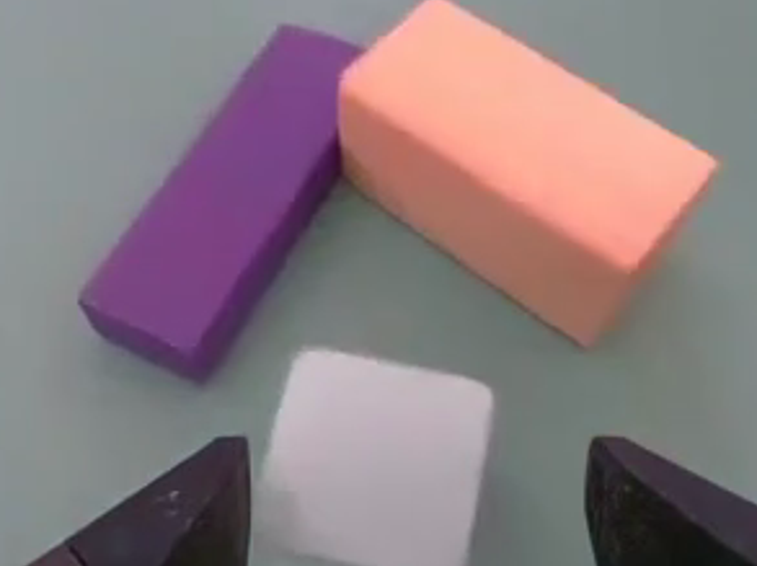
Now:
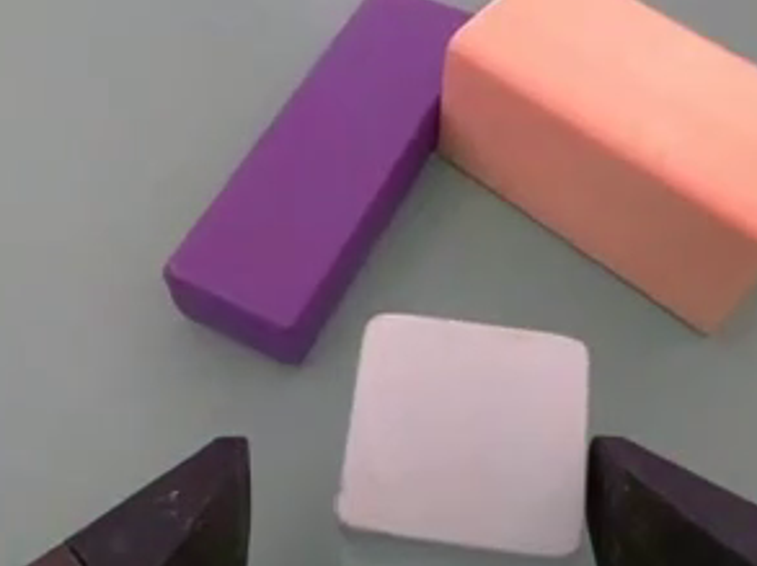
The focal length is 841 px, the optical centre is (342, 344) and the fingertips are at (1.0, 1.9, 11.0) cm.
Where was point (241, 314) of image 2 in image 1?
[150, 337]
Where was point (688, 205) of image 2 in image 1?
[552, 233]
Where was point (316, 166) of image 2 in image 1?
[221, 196]
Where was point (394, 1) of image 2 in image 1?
[296, 39]
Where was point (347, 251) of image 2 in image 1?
[249, 274]
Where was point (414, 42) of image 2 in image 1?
[314, 78]
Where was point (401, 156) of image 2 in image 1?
[302, 185]
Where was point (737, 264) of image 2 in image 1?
[601, 287]
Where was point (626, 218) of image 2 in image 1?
[502, 243]
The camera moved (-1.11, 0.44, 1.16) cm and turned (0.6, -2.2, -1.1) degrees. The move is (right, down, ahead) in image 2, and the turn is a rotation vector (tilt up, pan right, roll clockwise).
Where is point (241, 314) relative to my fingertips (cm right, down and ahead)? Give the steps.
Same point in image 1: (150, 337)
Lens distortion: small
Corrected for the turn = (150, 337) rotated by (-0.6, 2.2, 1.1) degrees = (184, 342)
Shift in x = 184 - 241 = -57 px
Pixels from centre = 184 - 342 = -158 px
Depth = (focal length × move right - pixels from centre × move ahead) / shift = (841 × (-1.11) - (-158) × 1.16) / (-57) = (-933.51 - (-183.28)) / (-57) = -750.23 / (-57) = 13.2 cm
Right of the camera = (x - centre x) × depth / focal length = (241 - 342) × 13.2 / 841 = -1.6 cm
Down from the camera = (y - centre y) × depth / focal length = (314 - 344) × 13.2 / 841 = -0.5 cm
Offset = (right, down, depth) - fingertips = (-1.6, -0.5, 13.2) - (1.0, 1.9, 11.0) = (-2.6, -2.4, 2.2) cm
Is that point where the fingertips would close? no
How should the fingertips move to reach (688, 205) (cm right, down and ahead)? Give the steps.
Same point in image 1: (552, 233)
Lens distortion: small
Corrected for the turn = (552, 233) rotated by (-0.6, 2.2, 1.1) degrees = (588, 245)
Shift in x = 588 - 688 = -100 px
Pixels from centre = 588 - 342 = 246 px
Depth = (focal length × move right - pixels from centre × move ahead) / shift = (841 × (-1.11) - 246 × 1.16) / (-100) = (-933.51 - 285.36) / (-100) = -1218.87 / (-100) = 12.2 cm
Right of the camera = (x - centre x) × depth / focal length = (688 - 342) × 12.2 / 841 = 5.0 cm
Down from the camera = (y - centre y) × depth / focal length = (205 - 344) × 12.2 / 841 = -2.0 cm
Offset = (right, down, depth) - fingertips = (5.0, -2.0, 12.2) - (1.0, 1.9, 11.0) = (4.0, -3.9, 1.2) cm
Is that point where the fingertips would close? no
